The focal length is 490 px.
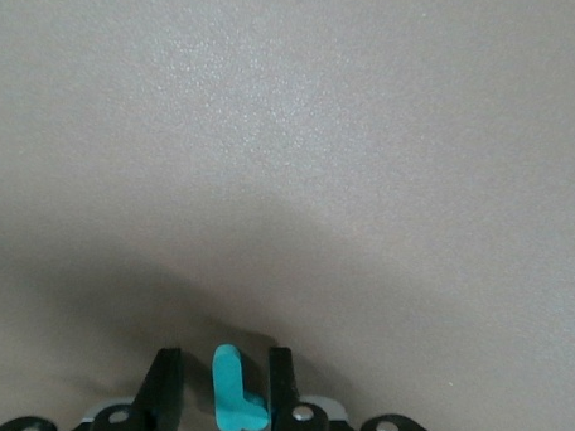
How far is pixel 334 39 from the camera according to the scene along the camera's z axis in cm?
15.5

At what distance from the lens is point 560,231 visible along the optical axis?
16.8cm

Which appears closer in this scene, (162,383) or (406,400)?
(162,383)

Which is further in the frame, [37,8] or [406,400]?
[406,400]

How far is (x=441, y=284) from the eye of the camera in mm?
165

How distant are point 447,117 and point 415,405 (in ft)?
0.311

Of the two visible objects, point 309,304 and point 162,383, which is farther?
point 309,304

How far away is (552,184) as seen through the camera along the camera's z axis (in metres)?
0.167

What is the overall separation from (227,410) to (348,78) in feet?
0.363

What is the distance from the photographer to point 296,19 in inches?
6.04

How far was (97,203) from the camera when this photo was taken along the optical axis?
150mm

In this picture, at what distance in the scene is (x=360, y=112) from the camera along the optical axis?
6.21 inches

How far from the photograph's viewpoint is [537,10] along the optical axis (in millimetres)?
162

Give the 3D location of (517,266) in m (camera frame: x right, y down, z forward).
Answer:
(0.076, 0.017, 0.167)

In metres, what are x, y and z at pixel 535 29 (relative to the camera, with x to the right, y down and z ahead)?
(0.081, -0.061, 0.162)

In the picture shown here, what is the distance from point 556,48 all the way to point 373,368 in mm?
121

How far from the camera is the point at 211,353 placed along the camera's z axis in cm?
15.8

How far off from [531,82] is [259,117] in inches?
3.57

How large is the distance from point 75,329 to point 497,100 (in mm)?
155

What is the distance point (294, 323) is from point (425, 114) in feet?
0.262

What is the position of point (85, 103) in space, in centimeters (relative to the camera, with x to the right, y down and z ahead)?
(-6.4, -3.5, 14.8)
